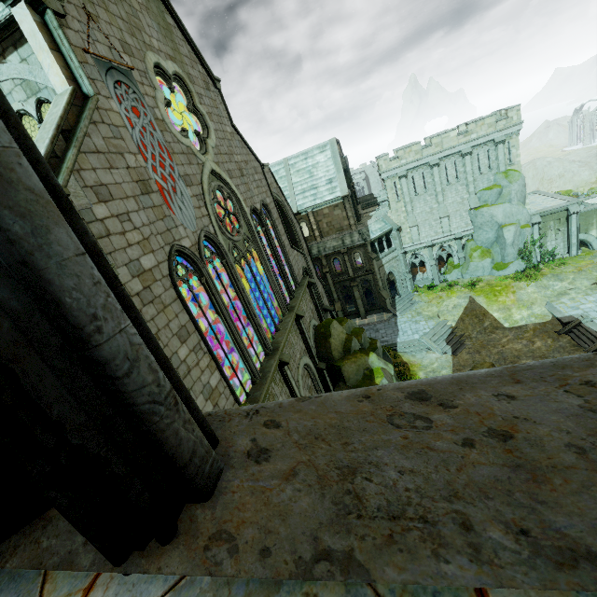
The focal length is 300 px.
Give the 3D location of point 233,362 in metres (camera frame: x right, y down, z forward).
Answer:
(-5.53, 5.46, 25.48)

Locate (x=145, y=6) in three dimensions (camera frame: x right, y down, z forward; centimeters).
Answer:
(-642, -1220, 1249)

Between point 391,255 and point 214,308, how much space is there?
2877 cm

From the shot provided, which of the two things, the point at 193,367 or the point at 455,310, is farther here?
the point at 455,310

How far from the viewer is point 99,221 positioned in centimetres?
789

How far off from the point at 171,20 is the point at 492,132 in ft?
99.8

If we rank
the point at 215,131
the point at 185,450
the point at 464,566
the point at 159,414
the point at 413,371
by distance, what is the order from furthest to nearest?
the point at 413,371, the point at 215,131, the point at 185,450, the point at 159,414, the point at 464,566

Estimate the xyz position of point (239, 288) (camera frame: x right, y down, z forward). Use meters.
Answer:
(-2.83, -0.47, 14.27)

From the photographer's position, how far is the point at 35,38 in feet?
26.1

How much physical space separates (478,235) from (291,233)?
22366mm

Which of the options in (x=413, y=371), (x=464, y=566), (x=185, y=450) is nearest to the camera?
(x=464, y=566)

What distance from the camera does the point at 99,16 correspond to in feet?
32.1

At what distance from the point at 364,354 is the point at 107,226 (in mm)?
18753

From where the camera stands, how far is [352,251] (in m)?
34.3

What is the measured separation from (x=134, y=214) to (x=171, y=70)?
8496 millimetres

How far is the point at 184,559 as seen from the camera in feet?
3.05

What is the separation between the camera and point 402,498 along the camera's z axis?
87 cm

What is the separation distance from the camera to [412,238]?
117 feet

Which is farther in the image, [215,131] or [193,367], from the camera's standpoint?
[215,131]

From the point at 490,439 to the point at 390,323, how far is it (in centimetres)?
3508

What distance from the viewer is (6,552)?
120cm

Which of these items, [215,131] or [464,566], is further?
[215,131]

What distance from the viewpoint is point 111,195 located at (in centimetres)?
847
